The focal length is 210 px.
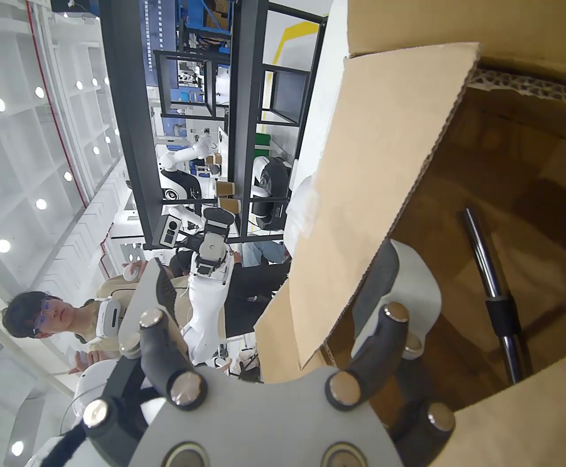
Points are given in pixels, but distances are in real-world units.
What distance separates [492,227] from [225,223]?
0.373 m

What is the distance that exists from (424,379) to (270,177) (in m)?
1.618

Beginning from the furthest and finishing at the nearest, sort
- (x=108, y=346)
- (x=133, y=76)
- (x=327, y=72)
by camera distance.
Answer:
(x=108, y=346) > (x=133, y=76) > (x=327, y=72)

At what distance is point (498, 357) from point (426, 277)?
215 millimetres

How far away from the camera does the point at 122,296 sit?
918mm

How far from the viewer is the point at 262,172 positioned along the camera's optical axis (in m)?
1.673

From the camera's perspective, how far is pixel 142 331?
0.077m

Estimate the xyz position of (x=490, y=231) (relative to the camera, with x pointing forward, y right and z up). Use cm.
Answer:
(19.2, 20.5, 0.6)

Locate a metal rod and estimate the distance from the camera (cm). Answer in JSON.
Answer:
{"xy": [487, 265], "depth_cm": 18.9}

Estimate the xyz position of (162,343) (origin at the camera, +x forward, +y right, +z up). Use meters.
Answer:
(0.073, -0.039, -0.036)

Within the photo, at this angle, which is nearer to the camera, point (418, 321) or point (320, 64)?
point (418, 321)

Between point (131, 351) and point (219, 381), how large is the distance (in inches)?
1.54

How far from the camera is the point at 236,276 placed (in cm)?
110.3

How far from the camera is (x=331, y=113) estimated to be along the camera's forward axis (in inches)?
16.58

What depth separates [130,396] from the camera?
0.071 meters

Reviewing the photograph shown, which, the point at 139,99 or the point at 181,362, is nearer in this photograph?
the point at 181,362

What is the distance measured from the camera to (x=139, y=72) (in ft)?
2.073

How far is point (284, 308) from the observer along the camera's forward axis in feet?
0.915
